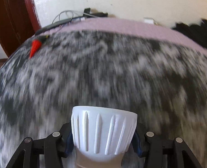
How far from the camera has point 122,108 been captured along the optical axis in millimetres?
118

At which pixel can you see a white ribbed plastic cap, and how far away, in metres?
(103, 130), 0.063 metres

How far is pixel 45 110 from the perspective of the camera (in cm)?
11.4

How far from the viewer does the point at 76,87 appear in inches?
5.46

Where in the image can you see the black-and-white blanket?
[104, 71]

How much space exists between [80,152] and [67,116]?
0.057 meters

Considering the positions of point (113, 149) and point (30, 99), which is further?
point (30, 99)

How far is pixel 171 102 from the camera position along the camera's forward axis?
0.118 meters

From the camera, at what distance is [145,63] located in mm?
172

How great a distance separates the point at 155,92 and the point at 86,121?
12.2 cm

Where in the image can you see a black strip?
(71, 20)

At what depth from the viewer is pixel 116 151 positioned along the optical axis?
0.063 m

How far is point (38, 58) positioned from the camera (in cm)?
20.3

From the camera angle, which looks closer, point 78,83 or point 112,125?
point 112,125

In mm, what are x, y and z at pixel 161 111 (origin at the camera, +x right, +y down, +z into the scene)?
(91, 42, 110)

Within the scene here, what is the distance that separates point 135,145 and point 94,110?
0.187ft

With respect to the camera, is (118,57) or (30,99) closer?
(30,99)

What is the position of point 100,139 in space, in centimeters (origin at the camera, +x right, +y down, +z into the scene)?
(-0.2, 4.6, 6.3)

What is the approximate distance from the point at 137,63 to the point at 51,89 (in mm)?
175

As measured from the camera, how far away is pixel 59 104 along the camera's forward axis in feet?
0.397
